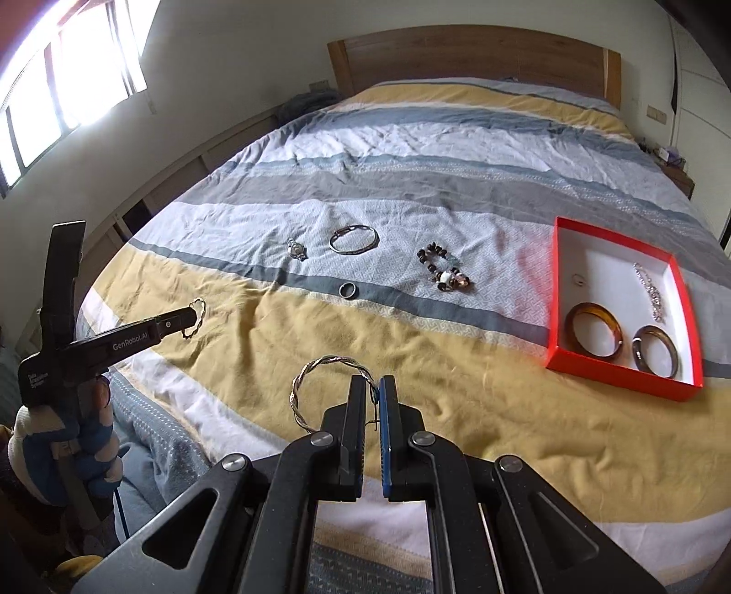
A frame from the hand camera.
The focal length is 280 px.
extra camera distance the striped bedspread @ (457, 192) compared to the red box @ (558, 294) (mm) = 216
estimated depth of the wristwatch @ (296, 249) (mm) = 408
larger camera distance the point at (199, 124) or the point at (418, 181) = point at (199, 124)
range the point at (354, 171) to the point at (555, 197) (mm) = 423
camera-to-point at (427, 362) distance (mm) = 254
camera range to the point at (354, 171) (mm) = 575
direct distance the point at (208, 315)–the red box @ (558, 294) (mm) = 431
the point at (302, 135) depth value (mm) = 976
